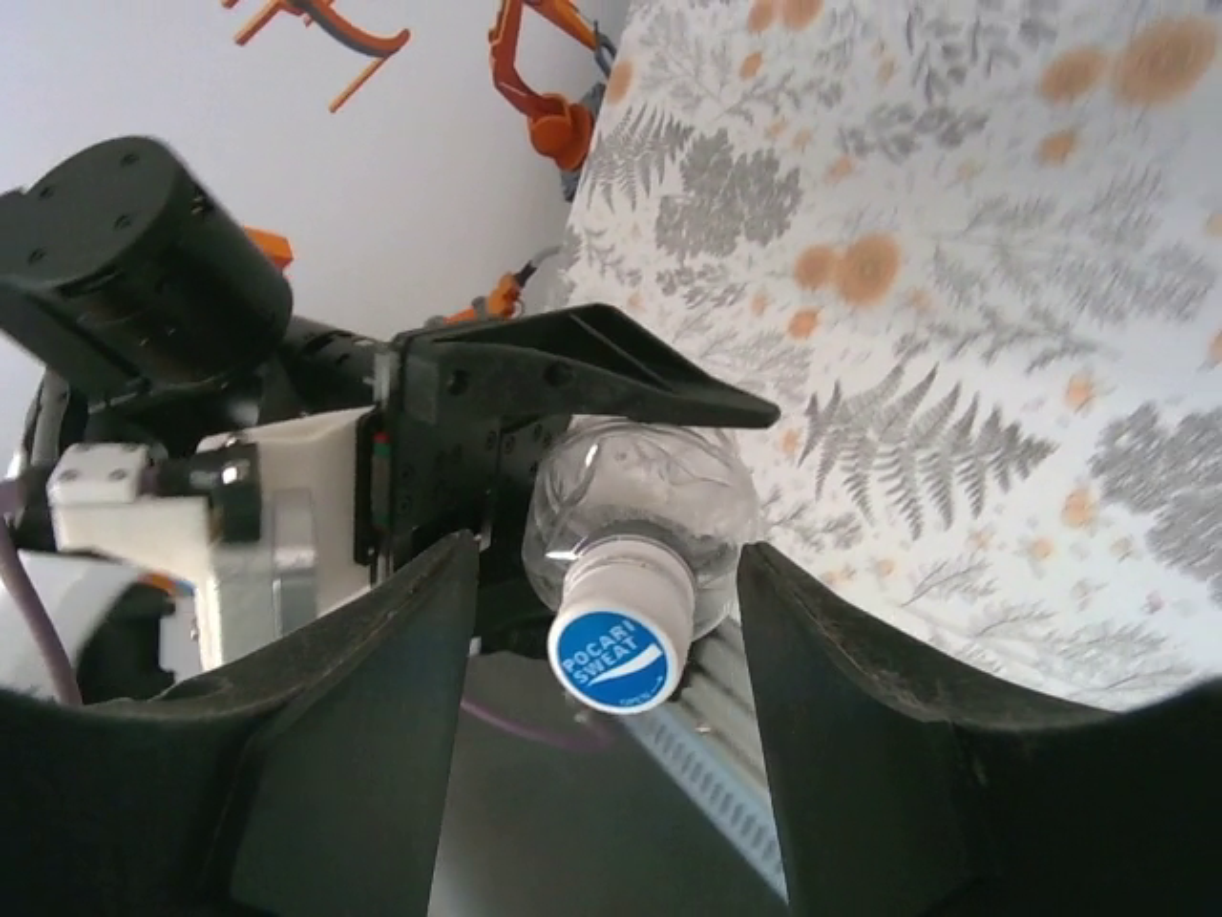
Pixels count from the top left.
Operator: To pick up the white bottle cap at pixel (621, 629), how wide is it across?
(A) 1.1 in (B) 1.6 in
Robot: A
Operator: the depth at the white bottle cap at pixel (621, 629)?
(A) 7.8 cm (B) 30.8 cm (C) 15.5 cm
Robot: C
